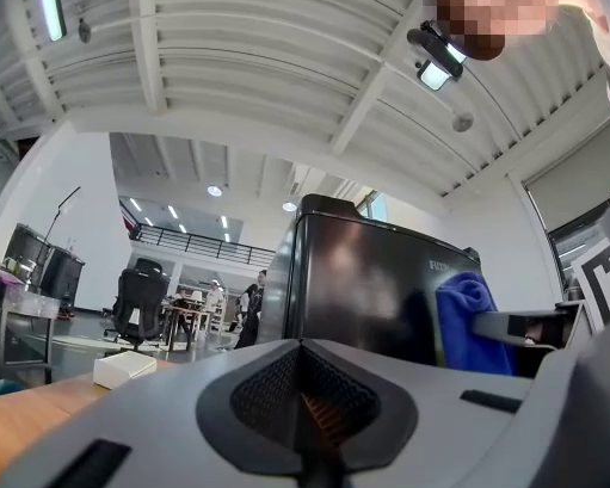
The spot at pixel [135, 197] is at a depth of 4.9 meters.
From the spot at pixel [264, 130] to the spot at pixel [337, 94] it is 0.8 meters.
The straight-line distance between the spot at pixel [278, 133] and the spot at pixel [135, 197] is 6.6 meters.
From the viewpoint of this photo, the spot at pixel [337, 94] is 1.4 meters away.
